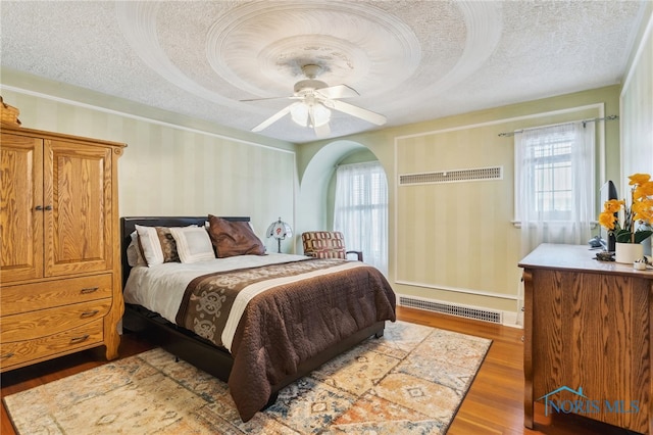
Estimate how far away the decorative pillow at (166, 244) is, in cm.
303.3
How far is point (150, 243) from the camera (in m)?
2.95
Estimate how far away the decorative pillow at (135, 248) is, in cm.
302.9
